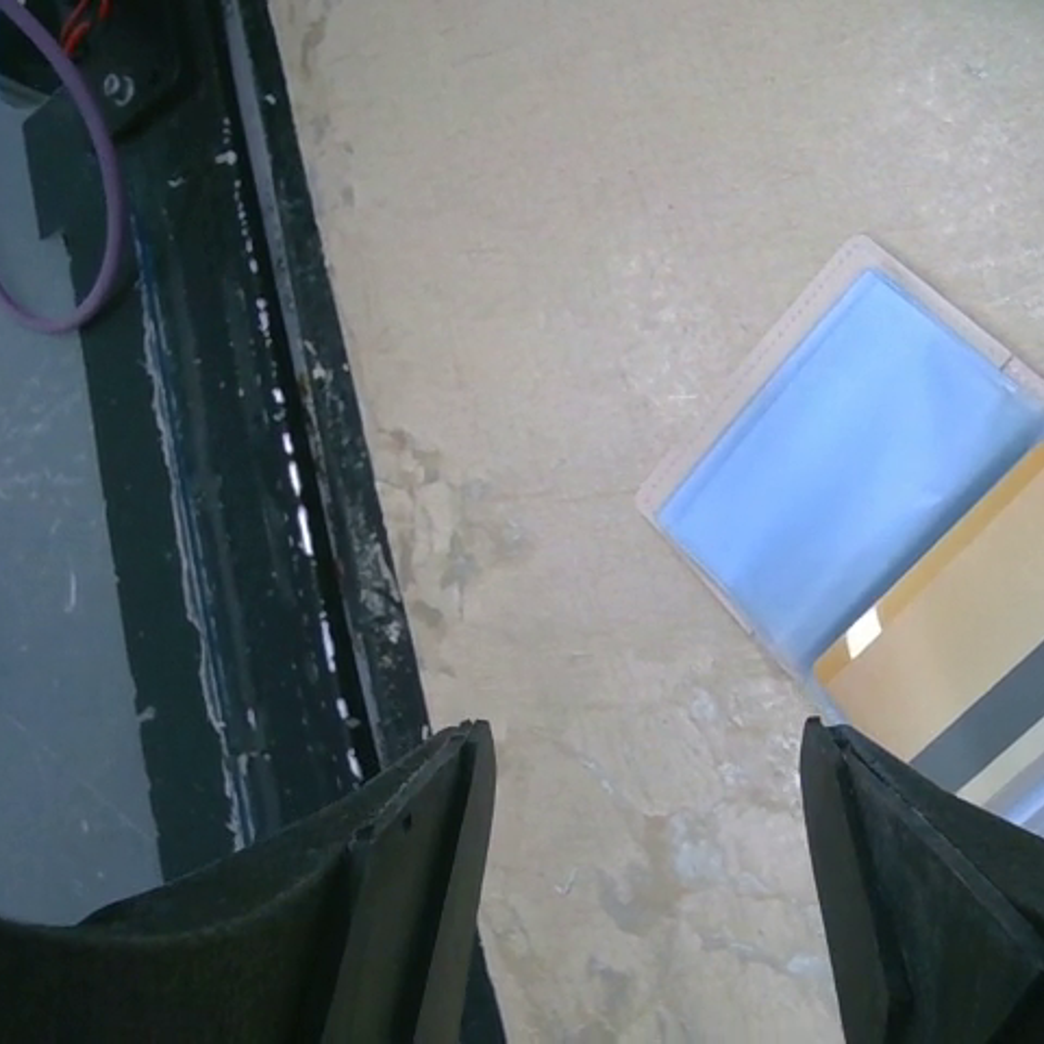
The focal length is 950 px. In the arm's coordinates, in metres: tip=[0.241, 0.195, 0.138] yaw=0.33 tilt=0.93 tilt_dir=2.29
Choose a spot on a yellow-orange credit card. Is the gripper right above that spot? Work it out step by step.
Yellow-orange credit card: pixel (1014, 631)
Spot straight below the gripper: (861, 705)
Error right in the picture ≈ 0.043 m
Error up in the picture ≈ 0.020 m
Picture right, in the arm's axes = (cos(yaw), sin(yaw)) = (cos(0.33), sin(0.33)) = (0.946, 0.324)
Picture up, in the arm's axes = (-sin(yaw), cos(yaw)) = (-0.324, 0.946)
Move = error right · picture right + error up · picture up = 0.043 · (0.946, 0.324) + 0.020 · (-0.324, 0.946) = (0.034, 0.033) m
New position = tip + move = (0.241, 0.195) + (0.034, 0.033) = (0.275, 0.228) m
Distance to move = √(0.034² + 0.033²) = 0.047 m
Lined up (within 0.02 m)? 0.047 ≥ 0.02, so no
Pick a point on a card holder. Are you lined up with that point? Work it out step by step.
Card holder: pixel (855, 446)
Spot straight below the gripper: (861, 705)
Error right in the picture ≈ 0.005 m
Error up in the picture ≈ 0.069 m
Picture right, in the arm's axes = (cos(yaw), sin(yaw)) = (cos(0.33), sin(0.33)) = (0.946, 0.324)
Picture up, in the arm's axes = (-sin(yaw), cos(yaw)) = (-0.324, 0.946)
Move = error right · picture right + error up · picture up = 0.005 · (0.946, 0.324) + 0.069 · (-0.324, 0.946) = (-0.018, 0.067) m
New position = tip + move = (0.241, 0.195) + (-0.018, 0.067) = (0.223, 0.262) m
Distance to move = √((-0.018)² + 0.067²) = 0.069 m
Lined up (within 0.02 m)? 0.069 ≥ 0.02, so no
